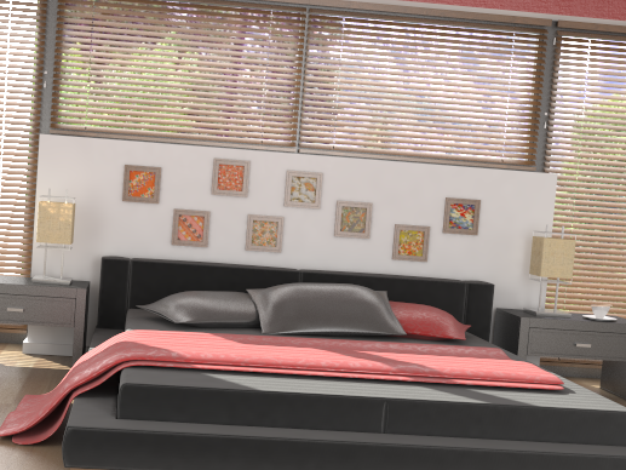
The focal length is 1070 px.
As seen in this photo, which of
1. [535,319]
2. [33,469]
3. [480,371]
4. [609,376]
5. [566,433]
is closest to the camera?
[33,469]

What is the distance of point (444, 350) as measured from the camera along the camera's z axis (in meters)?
4.80

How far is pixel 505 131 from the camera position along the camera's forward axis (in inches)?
256

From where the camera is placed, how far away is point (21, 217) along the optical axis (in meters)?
6.00

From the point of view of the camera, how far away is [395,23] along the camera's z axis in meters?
6.30

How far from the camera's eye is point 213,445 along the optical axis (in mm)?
3494

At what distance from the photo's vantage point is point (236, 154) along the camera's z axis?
5.91 meters

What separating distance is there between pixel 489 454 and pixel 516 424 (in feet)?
0.71

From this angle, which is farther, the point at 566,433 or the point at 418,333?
the point at 418,333

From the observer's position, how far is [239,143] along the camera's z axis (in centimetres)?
621

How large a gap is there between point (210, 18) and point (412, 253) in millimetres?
1761

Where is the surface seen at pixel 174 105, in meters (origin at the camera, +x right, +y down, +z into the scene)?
(-0.79, -0.74, 6.10)

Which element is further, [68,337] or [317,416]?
[68,337]

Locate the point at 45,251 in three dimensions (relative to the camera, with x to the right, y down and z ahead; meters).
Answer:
(-1.40, 0.09, 5.55)

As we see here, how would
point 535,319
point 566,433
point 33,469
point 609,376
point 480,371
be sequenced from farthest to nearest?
point 609,376, point 535,319, point 480,371, point 566,433, point 33,469

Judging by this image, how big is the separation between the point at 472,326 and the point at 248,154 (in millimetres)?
1553

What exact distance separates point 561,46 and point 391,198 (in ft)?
4.59

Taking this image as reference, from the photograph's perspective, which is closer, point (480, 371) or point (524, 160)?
point (480, 371)

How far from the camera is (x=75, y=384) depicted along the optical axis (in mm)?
3900

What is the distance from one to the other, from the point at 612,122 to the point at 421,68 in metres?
1.19

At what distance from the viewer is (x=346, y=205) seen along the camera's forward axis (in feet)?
19.7

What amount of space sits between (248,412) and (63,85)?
10.0 ft

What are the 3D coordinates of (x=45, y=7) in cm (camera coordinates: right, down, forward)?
(-151, -128, 599)
